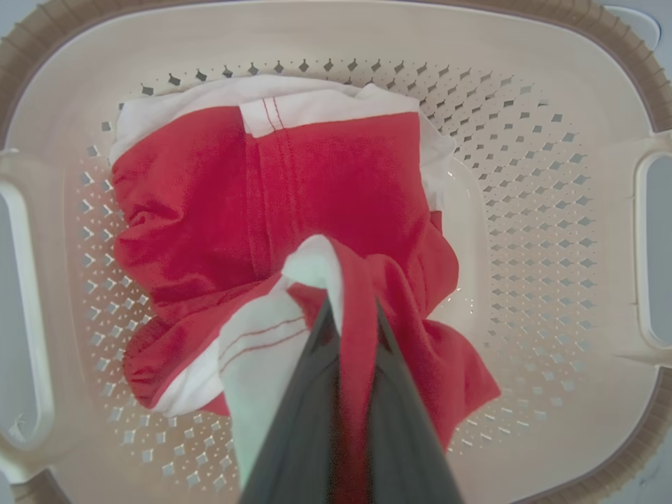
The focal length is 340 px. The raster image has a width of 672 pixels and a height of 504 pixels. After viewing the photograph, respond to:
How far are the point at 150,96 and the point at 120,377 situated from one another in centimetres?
13.6

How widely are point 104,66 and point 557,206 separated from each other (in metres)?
0.228

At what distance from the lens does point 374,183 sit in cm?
15.7

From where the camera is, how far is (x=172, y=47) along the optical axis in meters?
0.146

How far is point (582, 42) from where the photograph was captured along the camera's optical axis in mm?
134

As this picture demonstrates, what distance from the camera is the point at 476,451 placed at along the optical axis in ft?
0.567

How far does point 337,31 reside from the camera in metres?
0.149

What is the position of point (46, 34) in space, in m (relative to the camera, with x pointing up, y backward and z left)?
(0.082, -0.124, 0.109)

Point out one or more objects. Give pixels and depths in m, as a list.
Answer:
- clothes (217,210): 0.158 m
- basket (323,28): 0.147 m

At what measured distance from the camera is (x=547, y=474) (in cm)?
15.0

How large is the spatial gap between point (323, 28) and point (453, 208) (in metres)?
0.152

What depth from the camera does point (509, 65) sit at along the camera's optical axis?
160 mm

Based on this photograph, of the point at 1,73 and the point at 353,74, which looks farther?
the point at 353,74

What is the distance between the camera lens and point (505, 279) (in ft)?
0.697

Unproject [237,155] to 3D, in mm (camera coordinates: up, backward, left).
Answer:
(45, -157, 45)

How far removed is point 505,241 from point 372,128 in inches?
4.62
